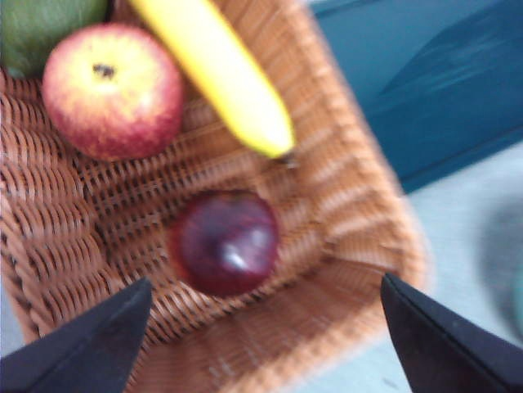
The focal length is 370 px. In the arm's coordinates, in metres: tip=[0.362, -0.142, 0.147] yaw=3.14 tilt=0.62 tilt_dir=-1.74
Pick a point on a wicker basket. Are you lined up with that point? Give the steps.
Wicker basket: pixel (343, 205)
Spot straight below the gripper: (256, 288)
Offset right in the picture ≈ 0.056 m
Offset up in the picture ≈ 0.049 m
Picture right, in the arm's axes = (cos(yaw), sin(yaw)) = (cos(3.14), sin(3.14)) = (-1.000, 0.002)
Picture up, in the arm's axes = (-sin(yaw), cos(yaw)) = (-0.002, -1.000)
Move = offset right · picture right + offset up · picture up = 0.056 · (-1.000, 0.002) + 0.049 · (-0.002, -1.000) = (-0.056, -0.049) m
Target = tip + move = (0.362, -0.142) + (-0.056, -0.049) = (0.306, -0.191) m
Length of the move = √((-0.056)² + (-0.049)²) = 0.074 m
Lined up (within 0.02 m)? 0.074 ≥ 0.02, so no
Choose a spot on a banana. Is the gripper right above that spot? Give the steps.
Banana: pixel (216, 74)
Spot straight below the gripper: (256, 288)
Offset right in the picture ≈ -0.022 m
Offset up in the picture ≈ 0.121 m
Picture right, in the arm's axes = (cos(yaw), sin(yaw)) = (cos(3.14), sin(3.14)) = (-1.000, 0.002)
Picture up, in the arm's axes = (-sin(yaw), cos(yaw)) = (-0.002, -1.000)
Move = offset right · picture right + offset up · picture up = -0.022 · (-1.000, 0.002) + 0.121 · (-0.002, -1.000) = (0.022, -0.121) m
Target = tip + move = (0.362, -0.142) + (0.022, -0.121) = (0.384, -0.263) m
Length of the move = √(0.022² + (-0.121)²) = 0.123 m
Lined up (within 0.02 m)? 0.123 ≥ 0.02, so no
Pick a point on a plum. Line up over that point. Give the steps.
Plum: pixel (225, 241)
Spot straight below the gripper: (256, 288)
Offset right in the picture ≈ -0.016 m
Offset up in the picture ≈ 0.022 m
Picture right, in the arm's axes = (cos(yaw), sin(yaw)) = (cos(3.14), sin(3.14)) = (-1.000, 0.002)
Picture up, in the arm's axes = (-sin(yaw), cos(yaw)) = (-0.002, -1.000)
Move = offset right · picture right + offset up · picture up = -0.016 · (-1.000, 0.002) + 0.022 · (-0.002, -1.000) = (0.016, -0.022) m
Target = tip + move = (0.362, -0.142) + (0.016, -0.022) = (0.378, -0.164) m
Length of the move = √(0.016² + (-0.022)²) = 0.027 m
Lined up before moving (within 0.02 m)? 0.027 ≥ 0.02, so no
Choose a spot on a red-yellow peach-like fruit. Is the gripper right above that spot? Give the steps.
Red-yellow peach-like fruit: pixel (113, 91)
Spot straight below the gripper: (256, 288)
Offset right in the picture ≈ -0.069 m
Offset up in the picture ≈ 0.091 m
Picture right, in the arm's axes = (cos(yaw), sin(yaw)) = (cos(3.14), sin(3.14)) = (-1.000, 0.002)
Picture up, in the arm's axes = (-sin(yaw), cos(yaw)) = (-0.002, -1.000)
Move = offset right · picture right + offset up · picture up = -0.069 · (-1.000, 0.002) + 0.091 · (-0.002, -1.000) = (0.069, -0.091) m
Target = tip + move = (0.362, -0.142) + (0.069, -0.091) = (0.431, -0.233) m
Length of the move = √(0.069² + (-0.091)²) = 0.114 m
Lined up (within 0.02 m)? 0.114 ≥ 0.02, so no
